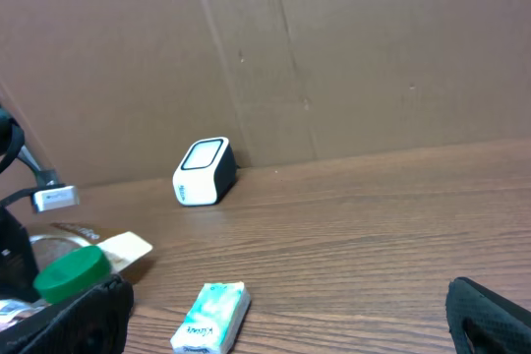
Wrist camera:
Operator: Which direction, left or right, would the teal wipes pack located at (x=205, y=334) need to go to end up on the other side of the green lid located at (x=76, y=270) as seen by the camera?
Robot: left
Operator: Where should a robot be, right or left of the green lid located at (x=76, y=270), to push it away from the side edge of the picture it's nearest?
Robot: left
